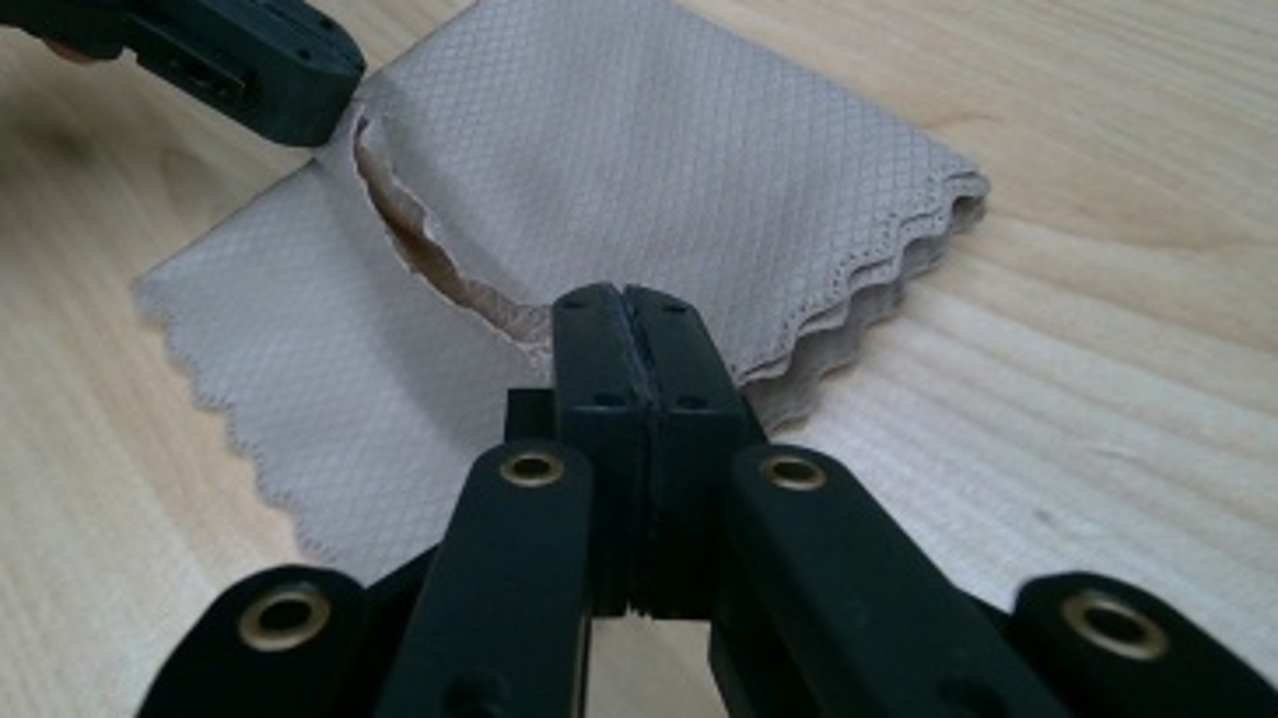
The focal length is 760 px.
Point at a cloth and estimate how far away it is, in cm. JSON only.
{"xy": [586, 141], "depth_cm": 16.5}
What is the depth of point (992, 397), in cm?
12.9
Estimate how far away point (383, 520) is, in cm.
12.6
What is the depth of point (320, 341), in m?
0.16
